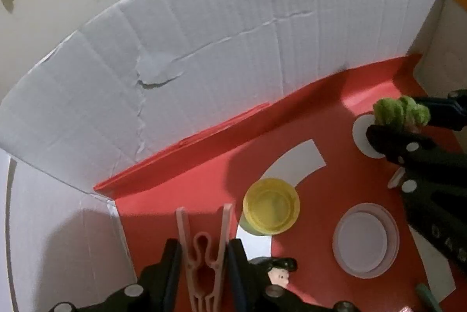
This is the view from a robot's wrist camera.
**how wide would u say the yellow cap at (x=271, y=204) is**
It's about 3.0 cm across.

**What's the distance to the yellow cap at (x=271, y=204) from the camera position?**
It's 12.6 cm away.

